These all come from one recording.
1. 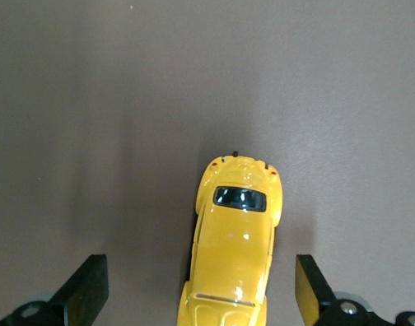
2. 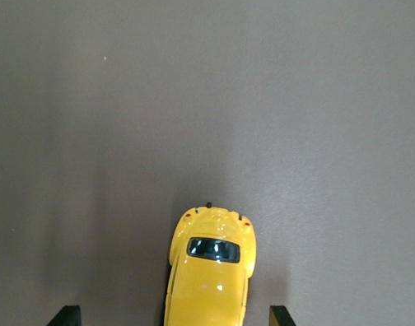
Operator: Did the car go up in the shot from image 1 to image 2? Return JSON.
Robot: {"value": "no"}
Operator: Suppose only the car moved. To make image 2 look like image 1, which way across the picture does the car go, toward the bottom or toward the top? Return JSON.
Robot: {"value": "toward the top"}
